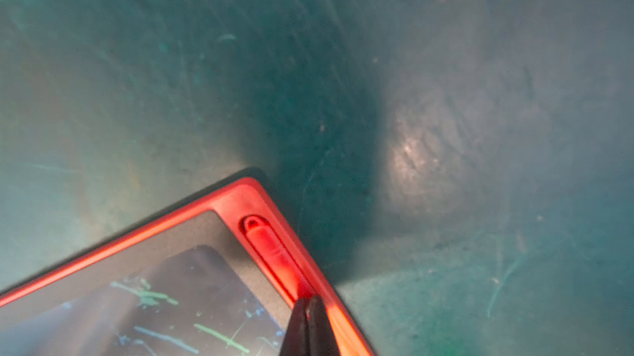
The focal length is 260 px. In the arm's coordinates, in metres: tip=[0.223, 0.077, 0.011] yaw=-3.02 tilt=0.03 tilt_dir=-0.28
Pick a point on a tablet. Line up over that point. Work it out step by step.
Tablet: at (150, 325)
Going straight down, the gripper lands at: (305, 301)
Offset right in the image ≈ -0.064 m
Offset up in the image ≈ -0.014 m
Image right, in the arm's axes = (cos(yaw), sin(yaw)) = (cos(-3.02), sin(-3.02)) = (-0.993, -0.121)
Image up, in the arm's axes = (-sin(yaw), cos(yaw)) = (0.121, -0.993)
Move = offset right × image right + offset up × image up = -0.064 × (-0.993, -0.121) + (-0.014) × (0.121, -0.993) = (0.062, 0.022) m
Goal = tip + move = (0.223, 0.077) + (0.062, 0.022) = (0.285, 0.099) m
Distance to move = √(0.062² + 0.022²) = 0.066 m
Already lined up (within 0.02 m)? 0.066 ≥ 0.02, so no
